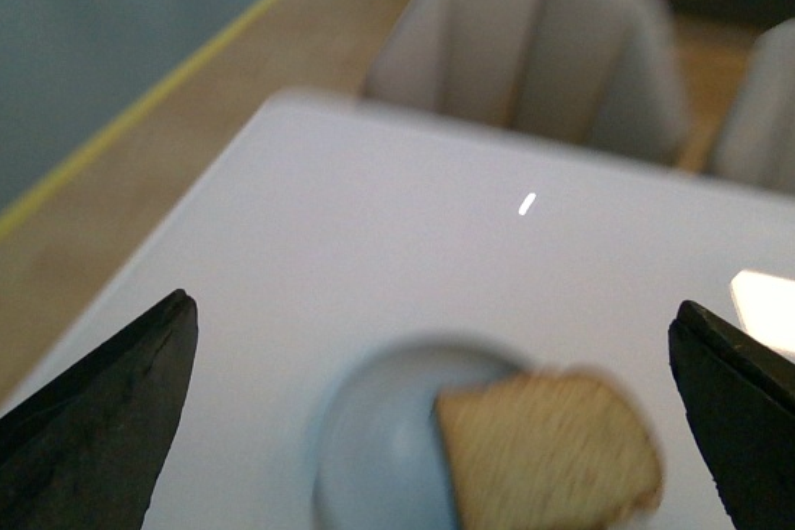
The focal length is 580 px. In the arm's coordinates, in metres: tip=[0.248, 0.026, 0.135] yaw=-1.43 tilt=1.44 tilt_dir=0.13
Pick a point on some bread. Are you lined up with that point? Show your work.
Bread: at (545, 461)
Going straight down, the gripper lands: below the picture
Error right in the picture ≈ 0.127 m
Error up in the picture ≈ 0.121 m
Picture right, in the arm's axes = (cos(yaw), sin(yaw)) = (cos(-1.43), sin(-1.43)) = (0.140, -0.990)
Picture up, in the arm's axes = (-sin(yaw), cos(yaw)) = (0.990, 0.140)
Move = error right × picture right + error up × picture up = 0.127 × (0.140, -0.990) + 0.121 × (0.990, 0.140) = (0.138, -0.109) m
Target = tip + move = (0.248, 0.026) + (0.138, -0.109) = (0.386, -0.083) m
Distance to move = √(0.138² + (-0.109)²) = 0.176 m
Lined up (within 0.02 m)? 0.176 ≥ 0.02, so no
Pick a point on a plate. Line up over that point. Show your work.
Plate: at (379, 436)
Going straight down, the gripper lands: below the picture
Error right in the picture ≈ 0.022 m
Error up in the picture ≈ 0.153 m
Picture right, in the arm's axes = (cos(yaw), sin(yaw)) = (cos(-1.43), sin(-1.43)) = (0.140, -0.990)
Picture up, in the arm's axes = (-sin(yaw), cos(yaw)) = (0.990, 0.140)
Move = error right × picture right + error up × picture up = 0.022 × (0.140, -0.990) + 0.153 × (0.990, 0.140) = (0.155, 0.000) m
Target = tip + move = (0.248, 0.026) + (0.155, 0.000) = (0.403, 0.026) m
Distance to move = √(0.155² + 0.000²) = 0.155 m
Lined up before the move (within 0.02 m)? 0.155 ≥ 0.02, so no
